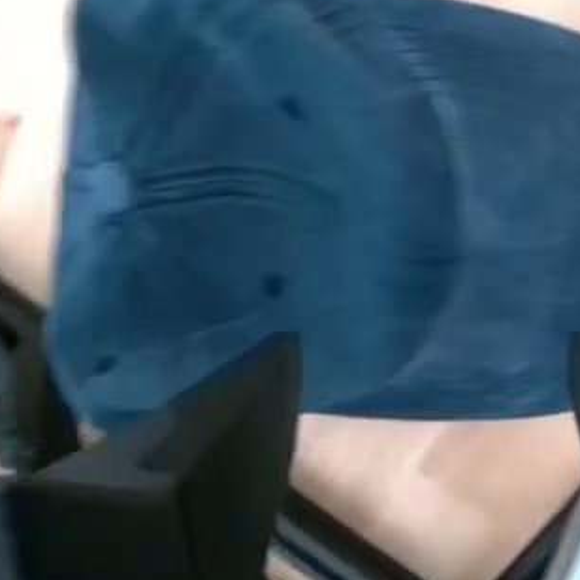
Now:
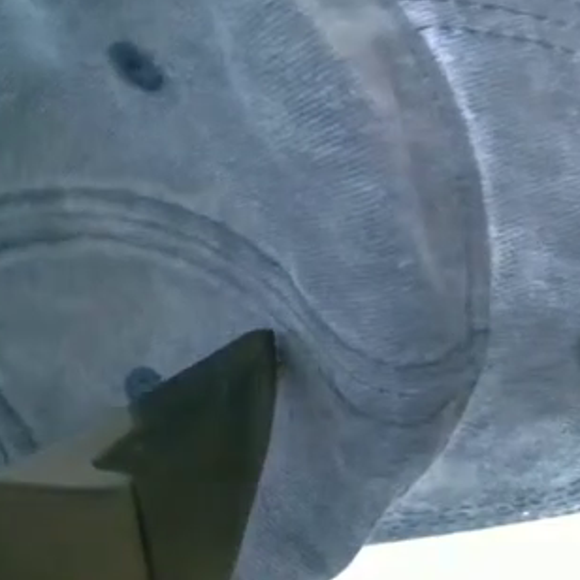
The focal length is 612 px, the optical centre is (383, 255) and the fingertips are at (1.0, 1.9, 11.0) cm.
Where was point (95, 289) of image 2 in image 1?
[254, 225]
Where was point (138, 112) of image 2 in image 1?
[290, 129]
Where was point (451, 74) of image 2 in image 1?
[448, 119]
